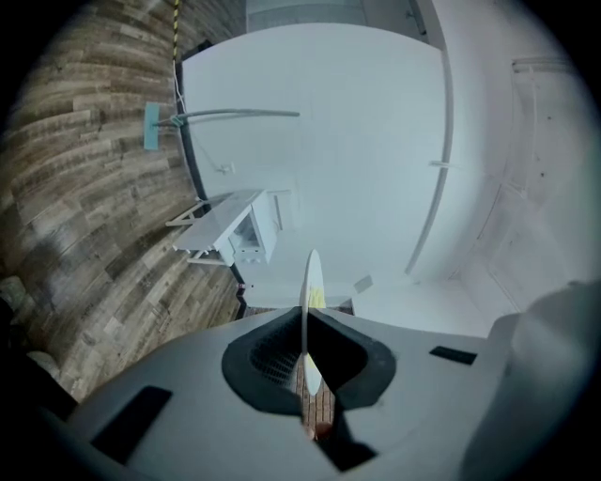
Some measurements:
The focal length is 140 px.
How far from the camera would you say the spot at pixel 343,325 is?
Maybe 77 mm.

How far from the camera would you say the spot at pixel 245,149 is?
Maybe 863 mm.

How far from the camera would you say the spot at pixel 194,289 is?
Maybe 994 mm.

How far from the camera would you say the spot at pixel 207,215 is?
Maybe 660 mm.

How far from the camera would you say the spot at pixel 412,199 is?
Maybe 979 mm.

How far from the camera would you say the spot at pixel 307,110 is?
Maybe 710 mm.

